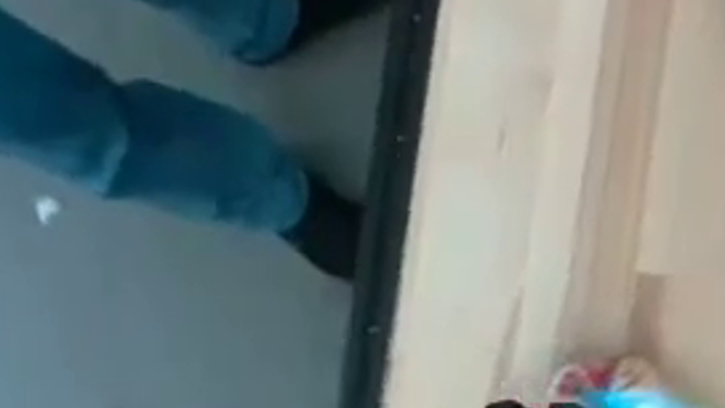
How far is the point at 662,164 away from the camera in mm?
329

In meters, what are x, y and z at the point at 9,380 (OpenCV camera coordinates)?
(-0.594, 0.302, 1.535)

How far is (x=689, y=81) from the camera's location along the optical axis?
12.97 inches

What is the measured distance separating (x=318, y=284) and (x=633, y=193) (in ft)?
3.34

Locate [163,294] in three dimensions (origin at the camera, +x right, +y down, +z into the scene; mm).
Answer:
(-312, 148, 1432)

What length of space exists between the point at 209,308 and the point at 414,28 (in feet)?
3.54

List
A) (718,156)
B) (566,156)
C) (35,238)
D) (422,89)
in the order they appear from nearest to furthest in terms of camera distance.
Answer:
(718,156)
(566,156)
(422,89)
(35,238)

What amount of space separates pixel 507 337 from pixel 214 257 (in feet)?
3.59

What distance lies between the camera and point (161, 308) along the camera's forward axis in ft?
4.70

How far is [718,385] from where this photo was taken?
310 mm

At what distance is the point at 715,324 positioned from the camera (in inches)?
12.34

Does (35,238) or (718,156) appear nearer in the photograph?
(718,156)

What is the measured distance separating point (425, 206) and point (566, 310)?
0.07 meters

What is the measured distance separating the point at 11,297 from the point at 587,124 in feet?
4.59

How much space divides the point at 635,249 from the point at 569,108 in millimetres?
63

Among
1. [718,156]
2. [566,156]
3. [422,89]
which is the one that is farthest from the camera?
[422,89]

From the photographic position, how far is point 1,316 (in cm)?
155.4

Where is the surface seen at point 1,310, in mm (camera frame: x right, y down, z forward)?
(-609, 186, 1555)

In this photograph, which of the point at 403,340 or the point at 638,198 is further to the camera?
the point at 403,340

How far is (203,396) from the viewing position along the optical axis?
1385 mm

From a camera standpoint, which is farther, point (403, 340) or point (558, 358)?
point (403, 340)

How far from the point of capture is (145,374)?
1.43m

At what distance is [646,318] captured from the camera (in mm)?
324
